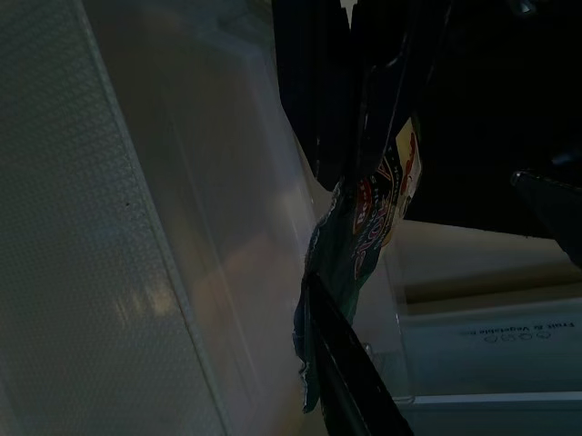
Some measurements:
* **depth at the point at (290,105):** 7 cm
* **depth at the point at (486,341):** 62 cm
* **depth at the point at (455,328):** 67 cm
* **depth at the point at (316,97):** 7 cm
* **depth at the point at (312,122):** 7 cm
